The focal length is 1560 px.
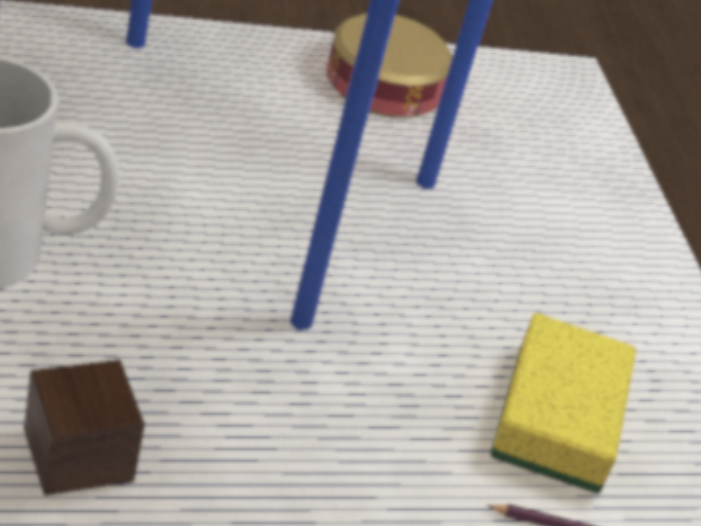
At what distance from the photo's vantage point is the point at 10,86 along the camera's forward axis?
0.85 metres

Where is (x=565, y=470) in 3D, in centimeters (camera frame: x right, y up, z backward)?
(11.5, -11.1, -82.8)

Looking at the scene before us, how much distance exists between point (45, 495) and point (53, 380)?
5.5 centimetres

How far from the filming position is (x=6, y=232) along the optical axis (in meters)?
0.83

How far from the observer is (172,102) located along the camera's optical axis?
102.6 centimetres

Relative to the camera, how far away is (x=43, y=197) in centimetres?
84.6

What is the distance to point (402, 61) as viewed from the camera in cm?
105.8

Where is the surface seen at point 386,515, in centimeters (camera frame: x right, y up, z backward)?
(1.8, -12.8, -79.2)

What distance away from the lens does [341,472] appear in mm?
808

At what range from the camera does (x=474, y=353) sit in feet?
2.95

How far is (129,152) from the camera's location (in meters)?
0.97
